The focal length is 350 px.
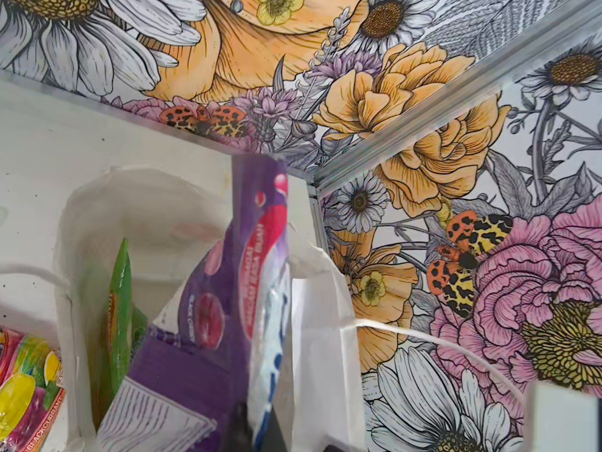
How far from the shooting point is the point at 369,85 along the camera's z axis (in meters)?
0.58

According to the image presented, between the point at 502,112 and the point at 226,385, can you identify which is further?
the point at 502,112

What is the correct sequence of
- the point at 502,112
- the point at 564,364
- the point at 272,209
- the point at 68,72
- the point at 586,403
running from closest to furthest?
1. the point at 272,209
2. the point at 586,403
3. the point at 68,72
4. the point at 564,364
5. the point at 502,112

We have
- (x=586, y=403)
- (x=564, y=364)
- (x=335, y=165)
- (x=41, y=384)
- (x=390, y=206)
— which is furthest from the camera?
(x=335, y=165)

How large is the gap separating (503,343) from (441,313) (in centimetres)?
9.1

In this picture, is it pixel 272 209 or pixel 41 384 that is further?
pixel 41 384

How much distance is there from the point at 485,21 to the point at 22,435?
69.3 centimetres

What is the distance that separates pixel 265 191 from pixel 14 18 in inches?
18.11

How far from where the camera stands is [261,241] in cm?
9.0

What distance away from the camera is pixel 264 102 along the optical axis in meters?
0.56

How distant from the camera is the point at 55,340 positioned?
337 millimetres

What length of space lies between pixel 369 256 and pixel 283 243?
63.9 cm

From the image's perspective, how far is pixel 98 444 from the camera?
106mm

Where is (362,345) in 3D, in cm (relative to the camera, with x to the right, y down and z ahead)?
(11.2, 21.6, 69.7)

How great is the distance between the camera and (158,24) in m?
0.40

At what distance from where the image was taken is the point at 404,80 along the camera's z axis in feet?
1.91

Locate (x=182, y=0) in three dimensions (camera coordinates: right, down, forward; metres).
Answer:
(-0.137, -0.241, 0.383)

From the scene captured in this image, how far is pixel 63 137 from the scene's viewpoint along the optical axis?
0.41 meters

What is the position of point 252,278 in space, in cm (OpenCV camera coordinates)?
(-1.3, 1.3, 8.9)

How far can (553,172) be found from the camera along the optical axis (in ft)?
1.72

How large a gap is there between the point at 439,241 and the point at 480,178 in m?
0.11

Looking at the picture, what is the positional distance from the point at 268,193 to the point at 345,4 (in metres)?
0.43

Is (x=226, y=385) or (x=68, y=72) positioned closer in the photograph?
(x=226, y=385)
